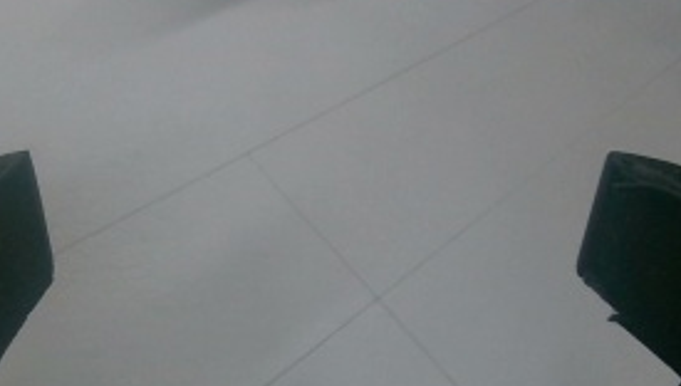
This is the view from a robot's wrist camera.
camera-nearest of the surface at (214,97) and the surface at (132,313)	The surface at (132,313).
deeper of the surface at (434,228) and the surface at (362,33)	The surface at (362,33).
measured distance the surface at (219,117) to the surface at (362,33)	0.114 m.
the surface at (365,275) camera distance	0.236 m.
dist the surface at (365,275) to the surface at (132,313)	0.099 m.
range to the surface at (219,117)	0.267 m.
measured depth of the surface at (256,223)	0.237 m.
